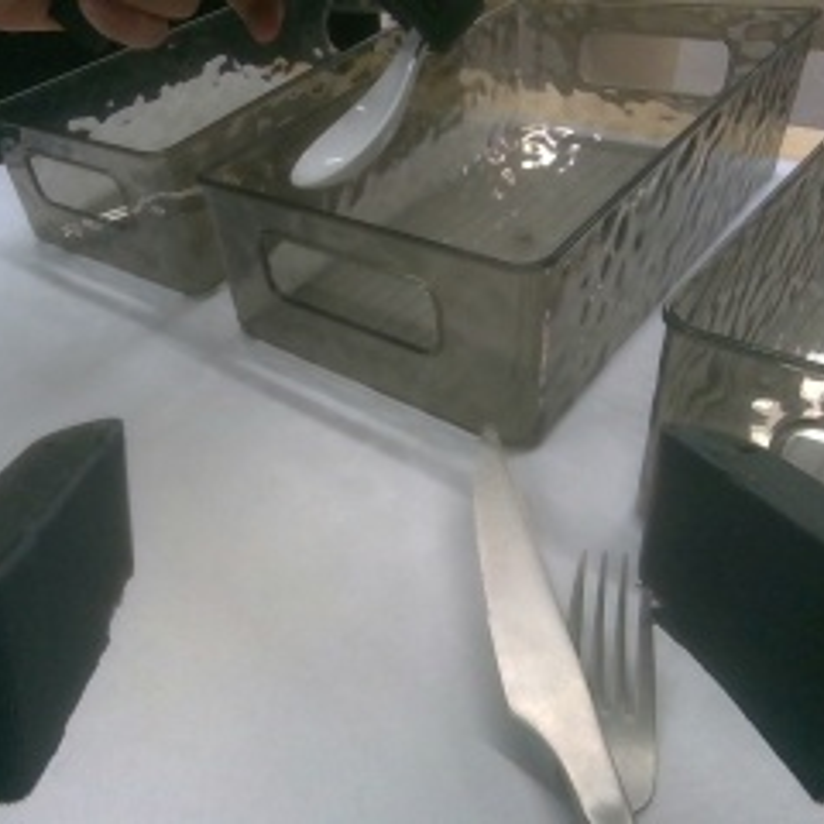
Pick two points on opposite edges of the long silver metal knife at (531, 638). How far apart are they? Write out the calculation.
Actual size ≈ 2.0 cm
Opposite edges: (496, 651), (564, 626)
Apparent size = √((564 - 496)² + (651 - 626)²) = 72 px
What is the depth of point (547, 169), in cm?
42.3
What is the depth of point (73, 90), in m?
0.437
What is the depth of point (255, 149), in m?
0.317
